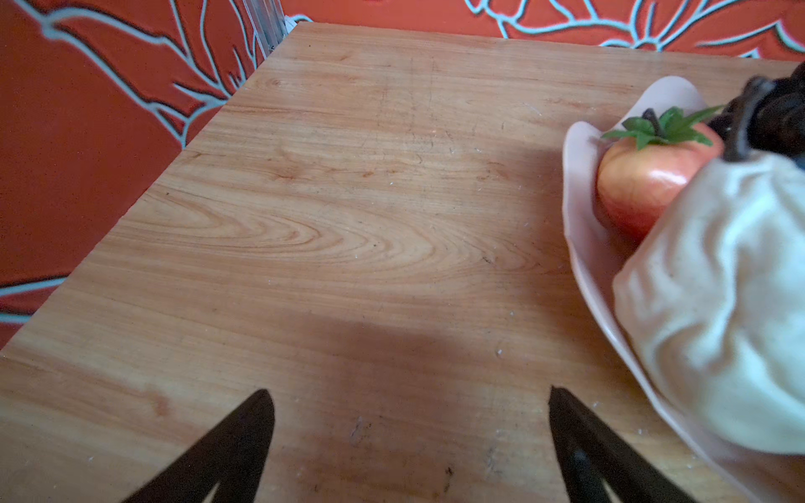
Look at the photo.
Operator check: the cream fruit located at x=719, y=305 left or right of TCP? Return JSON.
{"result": "right"}

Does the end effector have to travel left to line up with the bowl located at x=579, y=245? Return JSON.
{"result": false}

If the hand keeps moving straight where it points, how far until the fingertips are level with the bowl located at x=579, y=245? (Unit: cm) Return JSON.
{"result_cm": 5.7}

